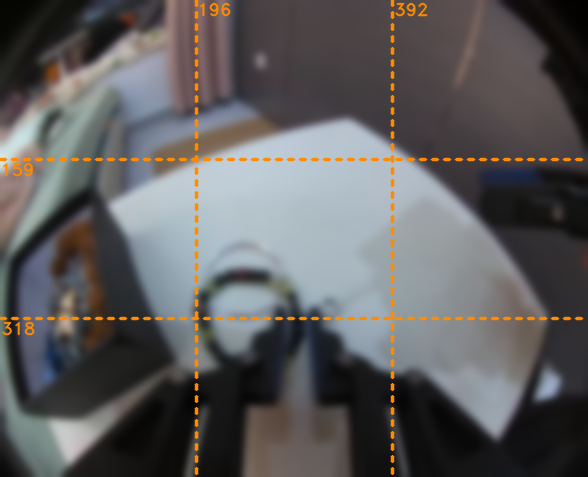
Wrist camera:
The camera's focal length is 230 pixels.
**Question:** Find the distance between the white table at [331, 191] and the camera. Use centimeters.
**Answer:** approx. 18.5 cm

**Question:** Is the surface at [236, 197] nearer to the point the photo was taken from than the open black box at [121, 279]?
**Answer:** no

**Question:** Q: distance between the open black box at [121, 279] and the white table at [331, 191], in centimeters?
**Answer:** approx. 16.7 cm

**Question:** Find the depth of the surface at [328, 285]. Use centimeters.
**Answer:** approx. 14.0 cm

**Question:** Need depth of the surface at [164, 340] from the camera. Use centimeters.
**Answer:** approx. 10.8 cm

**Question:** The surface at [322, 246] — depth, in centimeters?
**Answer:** approx. 15.5 cm

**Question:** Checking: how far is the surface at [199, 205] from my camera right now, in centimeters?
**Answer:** approx. 16.8 cm

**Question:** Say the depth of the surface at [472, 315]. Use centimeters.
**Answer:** approx. 13.0 cm

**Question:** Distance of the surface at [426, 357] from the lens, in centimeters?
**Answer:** approx. 11.5 cm

